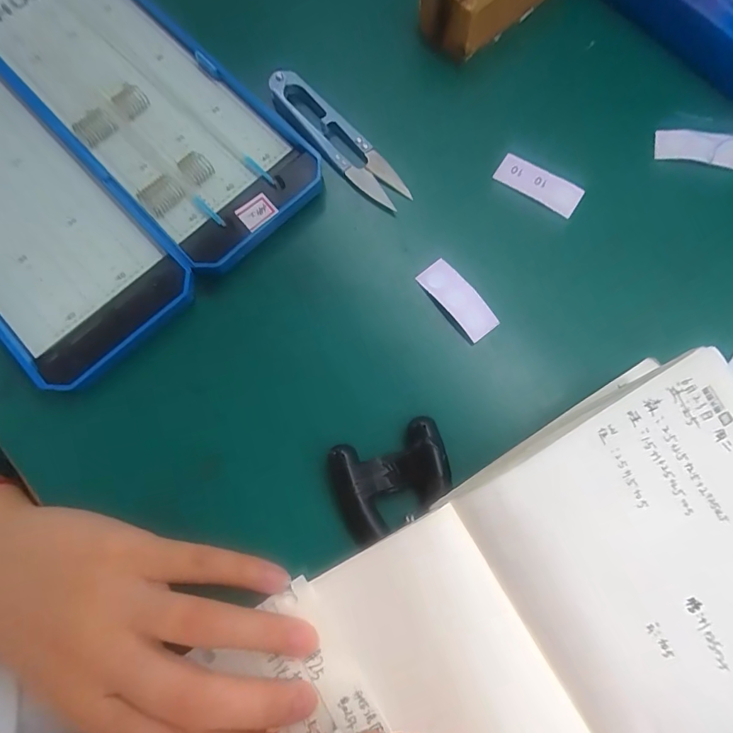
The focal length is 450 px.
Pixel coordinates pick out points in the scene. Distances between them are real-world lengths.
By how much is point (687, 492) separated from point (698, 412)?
0.030 meters

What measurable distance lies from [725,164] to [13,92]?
0.403 metres

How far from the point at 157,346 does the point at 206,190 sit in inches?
3.42

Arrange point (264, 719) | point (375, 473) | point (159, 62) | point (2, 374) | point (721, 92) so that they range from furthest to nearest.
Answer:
point (721, 92) → point (159, 62) → point (2, 374) → point (375, 473) → point (264, 719)

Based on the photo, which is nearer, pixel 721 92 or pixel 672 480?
pixel 672 480

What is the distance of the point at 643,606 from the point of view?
0.165 m

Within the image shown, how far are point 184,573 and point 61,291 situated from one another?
0.154 meters

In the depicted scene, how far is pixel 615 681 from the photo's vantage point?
0.166 meters

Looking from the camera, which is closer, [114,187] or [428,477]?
[428,477]

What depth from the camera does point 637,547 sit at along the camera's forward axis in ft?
0.545

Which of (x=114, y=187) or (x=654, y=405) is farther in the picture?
(x=114, y=187)

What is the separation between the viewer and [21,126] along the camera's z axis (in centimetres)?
25.7

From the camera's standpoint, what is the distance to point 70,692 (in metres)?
0.161

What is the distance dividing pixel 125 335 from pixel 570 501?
0.207 metres

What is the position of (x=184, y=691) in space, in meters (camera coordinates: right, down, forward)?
(-0.063, 0.112, 0.154)

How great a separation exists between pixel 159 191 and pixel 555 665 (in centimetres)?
28.4

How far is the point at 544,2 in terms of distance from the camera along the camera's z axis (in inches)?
10.41

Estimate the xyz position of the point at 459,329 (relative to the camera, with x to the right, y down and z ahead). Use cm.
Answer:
(4.6, -1.8, 22.2)

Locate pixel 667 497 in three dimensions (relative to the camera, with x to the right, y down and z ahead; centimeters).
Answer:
(11.2, 4.9, 16.8)

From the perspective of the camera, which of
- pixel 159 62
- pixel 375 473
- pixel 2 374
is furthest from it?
pixel 159 62

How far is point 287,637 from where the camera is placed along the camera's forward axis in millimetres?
175

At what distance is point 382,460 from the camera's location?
0.204m

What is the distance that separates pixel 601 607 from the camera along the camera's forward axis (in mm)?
167
